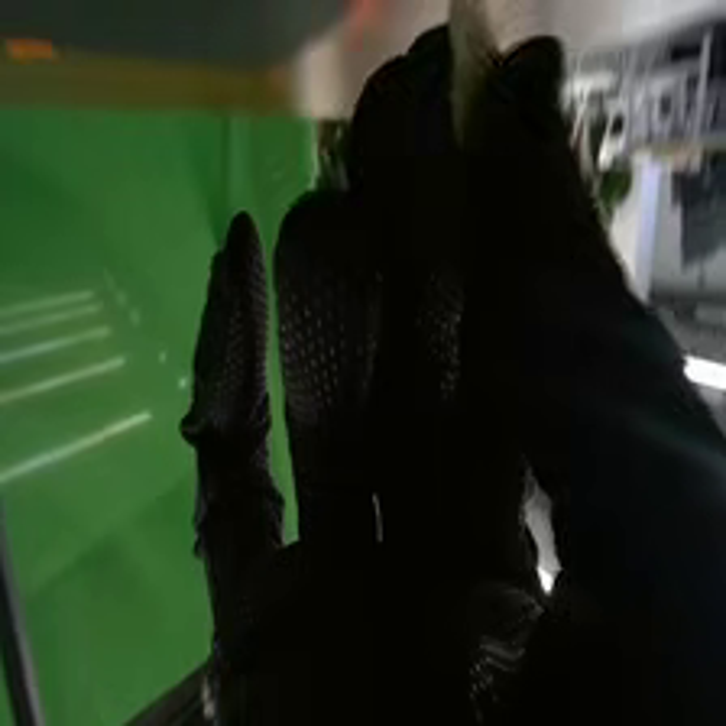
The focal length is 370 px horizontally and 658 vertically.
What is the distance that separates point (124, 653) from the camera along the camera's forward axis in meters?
1.160

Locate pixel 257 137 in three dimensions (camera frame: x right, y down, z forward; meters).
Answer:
(-0.382, -0.440, 1.282)

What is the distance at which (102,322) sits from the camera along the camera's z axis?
3.448ft

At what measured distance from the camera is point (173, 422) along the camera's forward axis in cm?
120.7

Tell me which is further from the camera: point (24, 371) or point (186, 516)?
point (186, 516)

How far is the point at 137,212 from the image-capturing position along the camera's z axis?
1079mm

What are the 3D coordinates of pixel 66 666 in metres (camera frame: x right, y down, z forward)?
(-0.877, 0.503, 1.061)

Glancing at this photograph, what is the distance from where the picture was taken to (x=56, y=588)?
40.40 inches

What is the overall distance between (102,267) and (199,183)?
0.310m

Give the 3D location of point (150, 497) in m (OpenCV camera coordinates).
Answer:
(-0.699, 0.250, 1.177)

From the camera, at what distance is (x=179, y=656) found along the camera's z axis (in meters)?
1.291

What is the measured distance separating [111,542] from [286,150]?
930 millimetres

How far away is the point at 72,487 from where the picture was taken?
3.389 ft

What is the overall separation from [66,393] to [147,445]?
0.226m

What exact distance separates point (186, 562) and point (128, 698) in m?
0.283

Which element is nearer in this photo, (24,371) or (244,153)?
(24,371)

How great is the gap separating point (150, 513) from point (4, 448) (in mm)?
368

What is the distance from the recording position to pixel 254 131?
1.270 m

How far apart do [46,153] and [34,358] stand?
30.4cm

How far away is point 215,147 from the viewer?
1.197 meters
